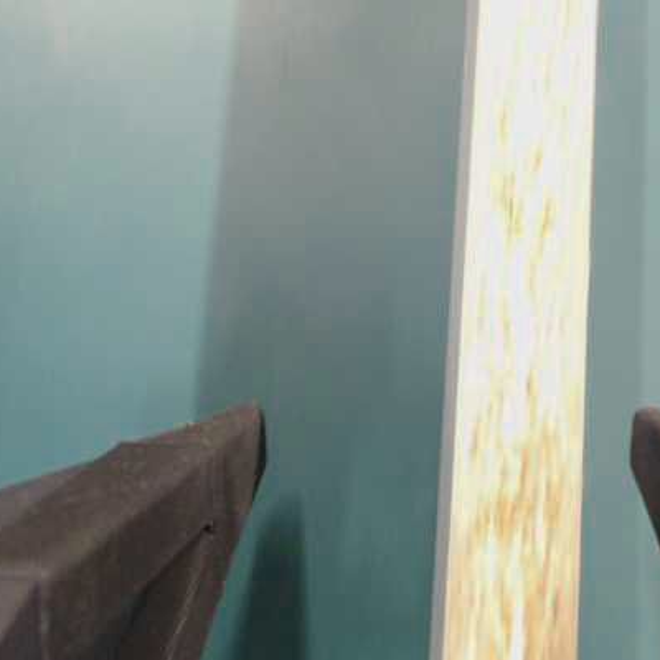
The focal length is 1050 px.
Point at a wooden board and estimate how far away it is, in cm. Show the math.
Pixel: (515, 381)
Opposite edges: (456, 369), (585, 373)
Size in the image = sqrt((585 - 456)**2 + (373 - 369)**2) = 129 px
Real size ~ 1.7 cm
Distance from the camera = focal length * real size / size in the image = 1050 * 1.7 / 129 = 13.8 cm
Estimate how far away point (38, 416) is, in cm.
18.3
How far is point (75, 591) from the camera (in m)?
0.084
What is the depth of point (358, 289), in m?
0.189
